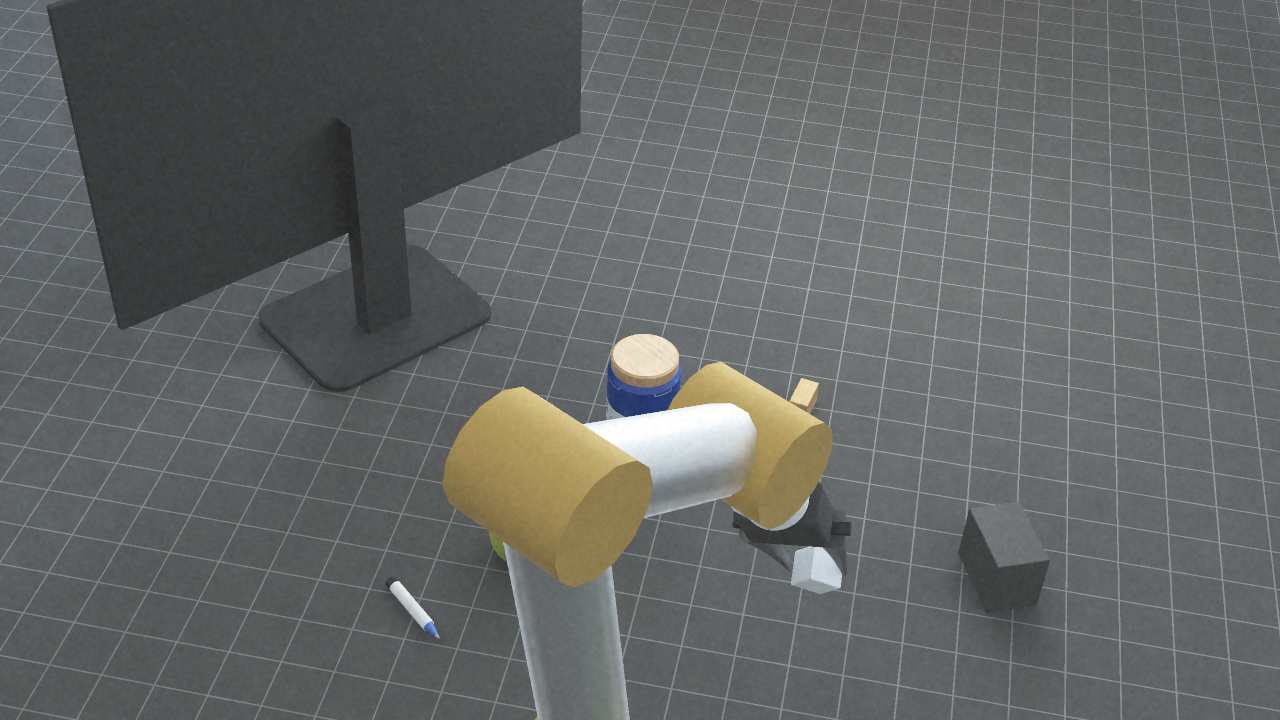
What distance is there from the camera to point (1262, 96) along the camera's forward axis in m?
2.289

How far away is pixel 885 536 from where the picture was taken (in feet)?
5.407

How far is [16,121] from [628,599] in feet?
3.614

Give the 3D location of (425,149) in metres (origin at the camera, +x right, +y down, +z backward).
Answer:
(-0.228, -0.224, -1.773)

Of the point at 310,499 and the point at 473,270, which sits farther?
the point at 473,270

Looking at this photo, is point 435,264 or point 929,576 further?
point 435,264

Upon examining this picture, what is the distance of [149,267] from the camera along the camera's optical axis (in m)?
1.614

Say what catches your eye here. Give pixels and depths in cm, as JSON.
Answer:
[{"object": "marker", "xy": [411, 605], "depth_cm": 154.6}, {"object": "cube", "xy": [815, 571], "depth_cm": 142.7}]

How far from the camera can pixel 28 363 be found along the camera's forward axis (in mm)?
1791

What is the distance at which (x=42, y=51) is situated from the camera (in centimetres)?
226.0

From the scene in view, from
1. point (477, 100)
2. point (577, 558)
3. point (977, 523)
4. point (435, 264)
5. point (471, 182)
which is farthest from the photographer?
point (471, 182)

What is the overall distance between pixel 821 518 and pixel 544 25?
2.400ft

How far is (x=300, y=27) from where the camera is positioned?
62.16 inches

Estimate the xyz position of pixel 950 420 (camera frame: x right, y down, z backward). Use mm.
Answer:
(331, 65, -1777)

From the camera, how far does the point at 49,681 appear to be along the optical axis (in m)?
1.480

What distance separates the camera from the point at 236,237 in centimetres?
166.6

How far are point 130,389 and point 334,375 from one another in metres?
0.215

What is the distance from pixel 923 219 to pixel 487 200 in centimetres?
53.6
